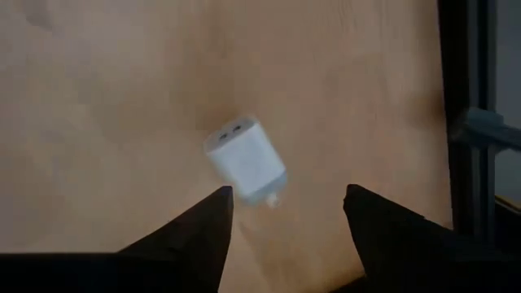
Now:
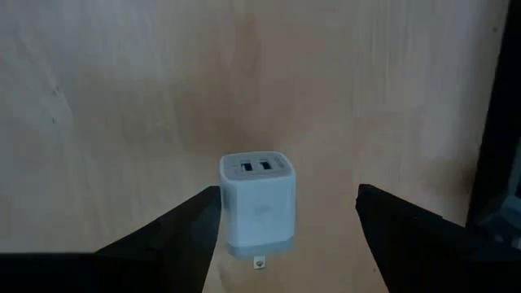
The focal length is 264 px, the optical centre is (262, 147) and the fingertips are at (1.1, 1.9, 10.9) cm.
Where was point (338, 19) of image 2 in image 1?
out of view
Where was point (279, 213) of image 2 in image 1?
[261, 157]
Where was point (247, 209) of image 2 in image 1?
[237, 166]
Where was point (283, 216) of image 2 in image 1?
[265, 158]
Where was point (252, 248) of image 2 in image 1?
[259, 192]
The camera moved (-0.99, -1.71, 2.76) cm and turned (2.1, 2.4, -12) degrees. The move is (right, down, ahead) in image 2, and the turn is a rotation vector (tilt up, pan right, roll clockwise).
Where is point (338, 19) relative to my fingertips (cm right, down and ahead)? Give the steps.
Same point in image 1: out of view, so can't triangulate
Depth by eye ~ 12.0 cm
Right of the camera = (x - centre x) * depth / focal length = (338 - 262) * 12.0 / 264 = 3.5 cm
Down from the camera = (y - centre y) * depth / focal length = (19 - 147) * 12.0 / 264 = -5.8 cm
From the fingertips = (right, down, depth) - fingertips = (3.5, -5.8, 12.0) - (1.1, 1.9, 10.9) = (2.4, -7.7, 1.1) cm
If I closed now, would that point be between the fingertips? no
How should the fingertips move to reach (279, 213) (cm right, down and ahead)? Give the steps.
Same point in image 1: (261, 157)
Lens distortion: small
With the camera's turn undone = (261, 157) rotated by (-2.1, -2.4, 12) degrees = (247, 165)
Shift in y = 165 - 213 = -48 px
Pixels from centre = 165 - 147 = 18 px
Depth = (focal length * move down - pixels from centre * move ahead) / shift = (264 * (-1.71) - 18 * 2.76) / (-48) = (-451.44 - 49.68) / (-48) = -501.12 / (-48) = 10.4 cm
Right of the camera = (x - centre x) * depth / focal length = (279 - 262) * 10.4 / 264 = 0.7 cm
Down from the camera = (y - centre y) * depth / focal length = (213 - 147) * 10.4 / 264 = 2.6 cm
From the fingertips = (right, down, depth) - fingertips = (0.7, 2.6, 10.4) - (1.1, 1.9, 10.9) = (-0.4, 0.7, -0.5) cm
If I closed now, would that point be between the fingertips? yes
